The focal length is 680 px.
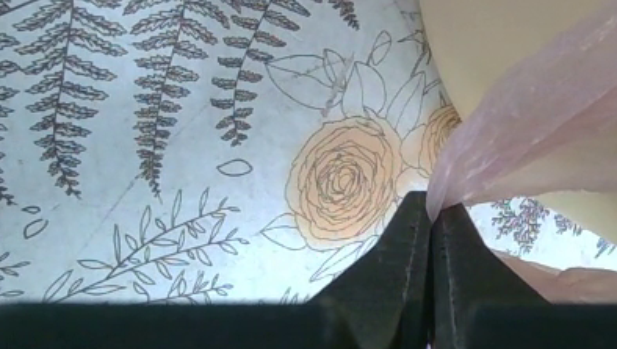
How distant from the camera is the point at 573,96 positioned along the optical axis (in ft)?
0.392

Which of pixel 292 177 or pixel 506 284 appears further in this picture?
pixel 292 177

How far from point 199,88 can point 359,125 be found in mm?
49

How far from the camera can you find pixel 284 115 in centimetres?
18.2

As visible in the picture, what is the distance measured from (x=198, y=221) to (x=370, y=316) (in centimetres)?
10.6

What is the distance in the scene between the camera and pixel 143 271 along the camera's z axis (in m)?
0.176

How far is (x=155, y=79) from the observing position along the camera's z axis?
16.3 cm

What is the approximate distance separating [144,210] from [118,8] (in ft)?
0.157

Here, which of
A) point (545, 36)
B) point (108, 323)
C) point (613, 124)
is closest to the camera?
point (108, 323)

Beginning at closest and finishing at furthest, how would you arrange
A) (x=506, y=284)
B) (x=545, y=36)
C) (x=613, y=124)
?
(x=506, y=284)
(x=613, y=124)
(x=545, y=36)

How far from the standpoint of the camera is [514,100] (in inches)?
5.07

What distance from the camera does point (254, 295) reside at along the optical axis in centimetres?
19.6

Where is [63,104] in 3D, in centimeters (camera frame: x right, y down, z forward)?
(-5.1, -1.5, 15.5)

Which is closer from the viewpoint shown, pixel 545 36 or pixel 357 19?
pixel 545 36

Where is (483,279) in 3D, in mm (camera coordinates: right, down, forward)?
(24, 14, 91)

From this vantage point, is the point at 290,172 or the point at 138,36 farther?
the point at 290,172

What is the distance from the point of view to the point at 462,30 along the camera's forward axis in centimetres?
17.3

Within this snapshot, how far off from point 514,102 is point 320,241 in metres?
0.089

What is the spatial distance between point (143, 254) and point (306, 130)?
5.1 centimetres

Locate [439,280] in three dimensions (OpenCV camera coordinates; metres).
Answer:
(0.019, 0.015, 0.095)

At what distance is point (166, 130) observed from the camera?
0.550ft

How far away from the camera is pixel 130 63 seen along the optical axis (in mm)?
158

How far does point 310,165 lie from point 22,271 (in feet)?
0.236
